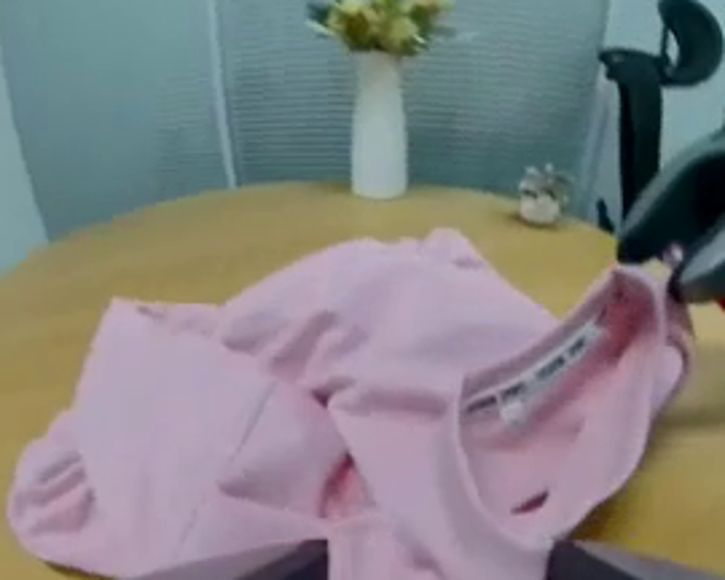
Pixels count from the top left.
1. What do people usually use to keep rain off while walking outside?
An umbrella
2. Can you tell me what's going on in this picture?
A pink garment lies crumpled on a round wooden table while a dark gripper holds it near the collar, with a vase of flowers in the background.
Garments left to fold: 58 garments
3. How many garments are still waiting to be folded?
58 garments
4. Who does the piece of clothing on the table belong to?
I can't tell from the photo who owns it.
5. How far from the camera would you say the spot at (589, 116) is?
About 96.8 centimetres.
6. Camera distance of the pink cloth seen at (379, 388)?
The camera is 21.0 centimetres from the pink cloth seen at (379, 388).
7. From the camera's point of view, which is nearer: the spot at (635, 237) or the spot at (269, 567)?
The spot at (269, 567) is nearer the lens.
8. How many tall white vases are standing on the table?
There is one tall white vase on the table.
